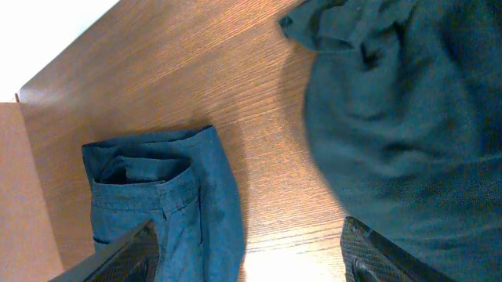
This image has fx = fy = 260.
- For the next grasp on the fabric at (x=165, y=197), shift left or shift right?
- Easy: left.
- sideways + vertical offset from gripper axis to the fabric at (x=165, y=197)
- Shift 10.2cm to the left and 11.9cm down.
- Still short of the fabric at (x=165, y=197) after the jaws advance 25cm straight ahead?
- no
